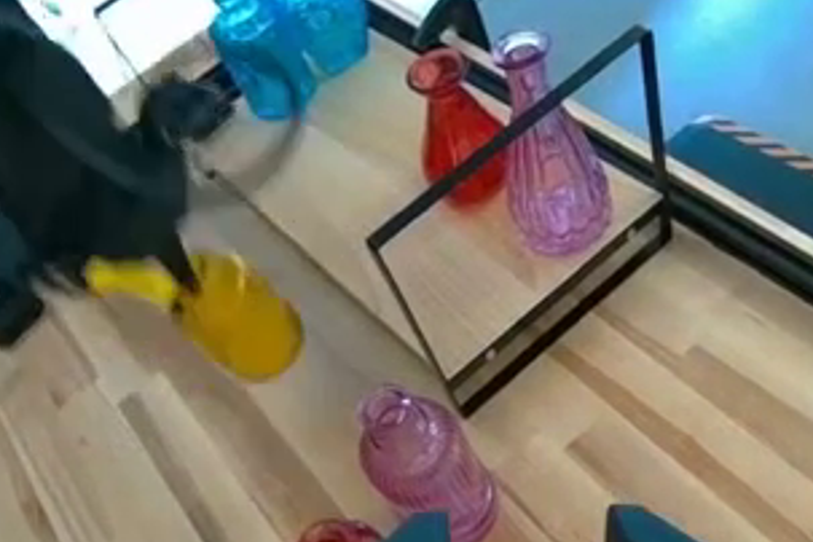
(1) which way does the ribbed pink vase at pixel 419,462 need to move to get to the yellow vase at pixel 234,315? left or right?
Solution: left
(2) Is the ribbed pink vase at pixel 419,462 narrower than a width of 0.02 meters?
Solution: no
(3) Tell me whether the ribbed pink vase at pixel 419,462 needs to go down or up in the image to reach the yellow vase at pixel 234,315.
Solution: up
